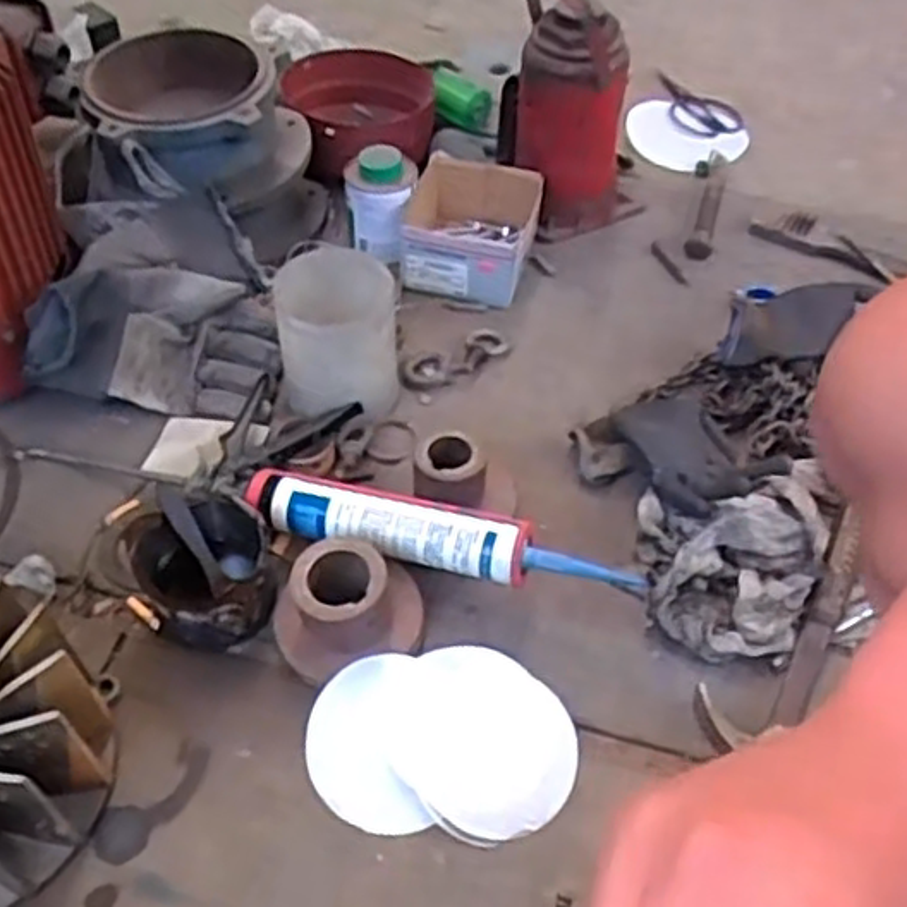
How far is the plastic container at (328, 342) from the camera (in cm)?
100.6
